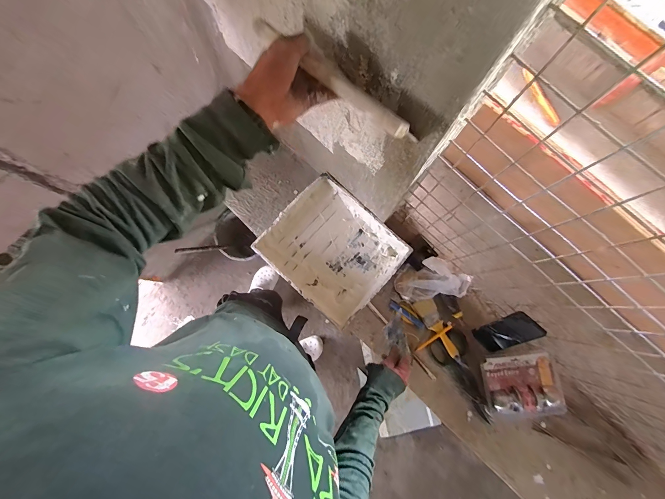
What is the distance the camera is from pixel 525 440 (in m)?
0.812

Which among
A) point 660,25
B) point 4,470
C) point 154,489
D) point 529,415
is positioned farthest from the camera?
point 660,25

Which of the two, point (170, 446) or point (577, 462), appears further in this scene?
point (577, 462)

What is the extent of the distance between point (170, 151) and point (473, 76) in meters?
0.323

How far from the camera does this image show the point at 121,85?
0.664 meters

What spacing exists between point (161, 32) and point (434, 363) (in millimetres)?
1025

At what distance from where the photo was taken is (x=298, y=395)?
396mm

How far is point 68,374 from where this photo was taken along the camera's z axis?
0.206 metres

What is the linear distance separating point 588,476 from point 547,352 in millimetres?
332

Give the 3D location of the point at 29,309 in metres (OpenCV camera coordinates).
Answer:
(-0.213, 0.042, 0.214)

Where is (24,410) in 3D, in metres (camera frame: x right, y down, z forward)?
(-0.171, 0.090, 0.169)

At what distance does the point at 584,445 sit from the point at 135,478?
1.089m

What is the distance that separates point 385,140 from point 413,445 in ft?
4.750

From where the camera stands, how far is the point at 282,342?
0.500m

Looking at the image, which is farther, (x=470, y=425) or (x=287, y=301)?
(x=287, y=301)

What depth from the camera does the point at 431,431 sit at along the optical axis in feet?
4.598

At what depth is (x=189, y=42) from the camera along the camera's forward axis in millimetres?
727

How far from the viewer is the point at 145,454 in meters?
0.189

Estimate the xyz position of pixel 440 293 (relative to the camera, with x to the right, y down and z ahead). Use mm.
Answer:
(294, 119, 828)

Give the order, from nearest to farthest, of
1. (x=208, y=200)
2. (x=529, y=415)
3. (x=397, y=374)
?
1. (x=208, y=200)
2. (x=397, y=374)
3. (x=529, y=415)

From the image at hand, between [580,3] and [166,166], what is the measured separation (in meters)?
2.080

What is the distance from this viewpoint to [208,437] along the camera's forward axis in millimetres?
225

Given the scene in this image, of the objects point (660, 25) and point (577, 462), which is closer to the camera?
point (577, 462)
